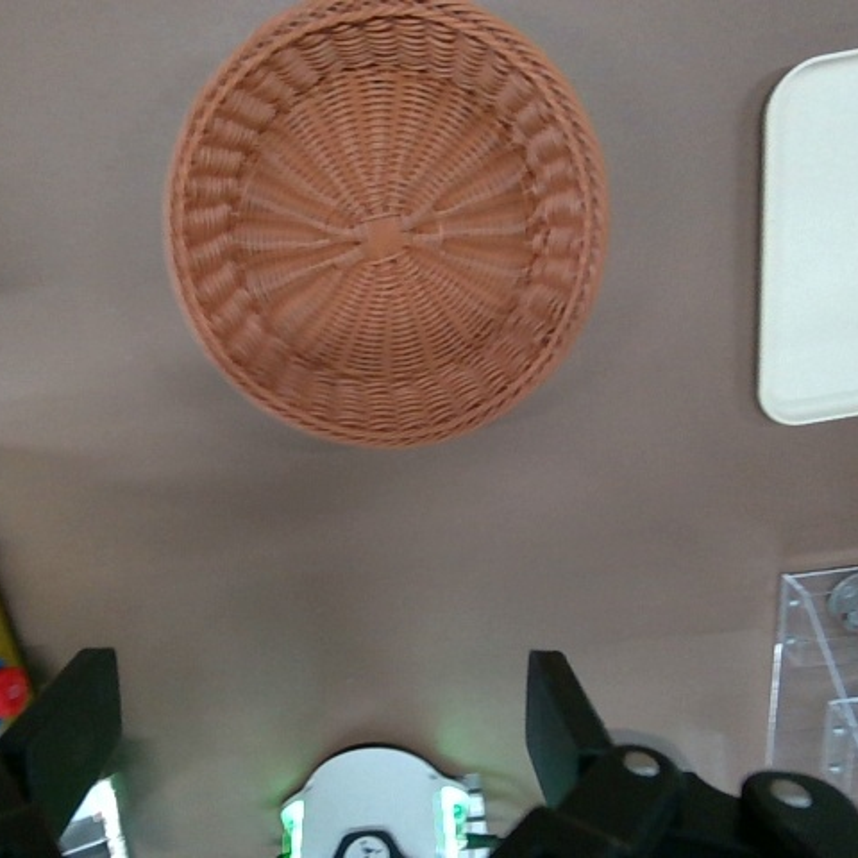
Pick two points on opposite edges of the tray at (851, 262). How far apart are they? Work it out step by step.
Physical size ≈ 26.7 cm
Edge pixels: (851, 50), (851, 417)
Apparent size = 417 − 50 = 367 px
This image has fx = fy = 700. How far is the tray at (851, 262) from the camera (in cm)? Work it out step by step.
Depth = focal length × physical size / apparent size = 700 × 26.7 / 367 = 50.9 cm
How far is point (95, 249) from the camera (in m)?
0.515
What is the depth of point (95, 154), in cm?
49.1
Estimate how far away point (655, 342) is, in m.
0.539
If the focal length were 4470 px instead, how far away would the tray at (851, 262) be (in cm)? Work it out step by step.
Depth = focal length × physical size / apparent size = 4470 × 26.7 / 367 = 325.2 cm
